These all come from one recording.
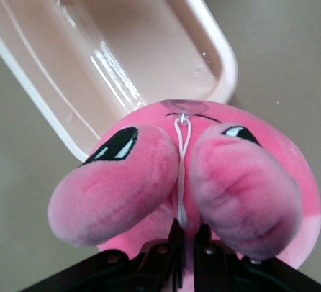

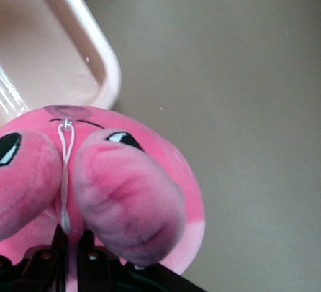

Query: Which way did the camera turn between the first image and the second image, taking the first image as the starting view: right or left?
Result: Right.
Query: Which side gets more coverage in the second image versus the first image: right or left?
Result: Right.
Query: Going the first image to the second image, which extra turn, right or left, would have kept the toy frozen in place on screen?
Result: Left.
